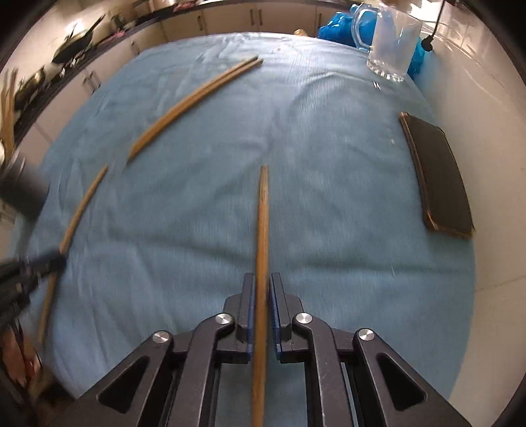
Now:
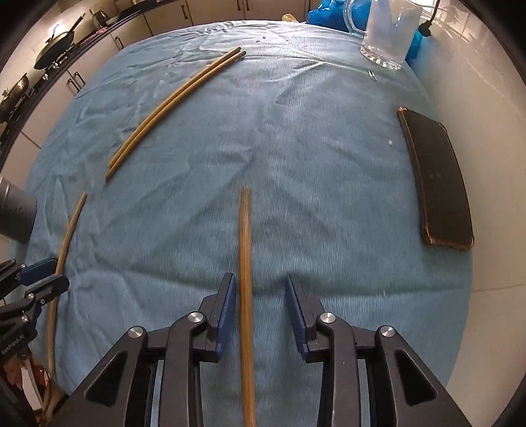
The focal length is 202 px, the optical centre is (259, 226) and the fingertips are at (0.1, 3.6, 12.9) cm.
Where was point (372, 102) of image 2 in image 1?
[377, 108]
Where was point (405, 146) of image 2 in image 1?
[406, 145]
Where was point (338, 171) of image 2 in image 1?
[346, 162]
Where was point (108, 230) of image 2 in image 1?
[126, 205]
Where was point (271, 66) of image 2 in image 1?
[285, 74]
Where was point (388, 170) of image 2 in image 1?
[392, 164]
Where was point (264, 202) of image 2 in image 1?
[281, 183]
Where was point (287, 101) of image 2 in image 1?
[301, 103]
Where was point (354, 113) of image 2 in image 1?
[360, 116]
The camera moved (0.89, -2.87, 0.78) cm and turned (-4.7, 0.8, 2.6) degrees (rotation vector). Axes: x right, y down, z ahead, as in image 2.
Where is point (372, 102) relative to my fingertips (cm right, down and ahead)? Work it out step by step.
In image 1: (377, 108)
Lens distortion: too large to triangulate
Estimated depth ≈ 16.8 cm
Right of the camera ≈ 12.7 cm
Down from the camera ≈ -13.9 cm
Offset = (right, down, depth) − fingertips = (12.7, -13.9, 16.8) − (0.1, 3.6, 12.9) = (12.6, -17.5, 3.9) cm
If I closed now, would that point be between the fingertips? no
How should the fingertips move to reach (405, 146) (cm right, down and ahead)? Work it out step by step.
In image 1: (406, 145)
Lens distortion: too large to triangulate
Estimated depth ≈ 15.2 cm
Right of the camera ≈ 14.8 cm
Down from the camera ≈ -8.1 cm
Offset = (right, down, depth) − fingertips = (14.8, -8.1, 15.2) − (0.1, 3.6, 12.9) = (14.7, -11.7, 2.3) cm
If I closed now, would that point be between the fingertips? no
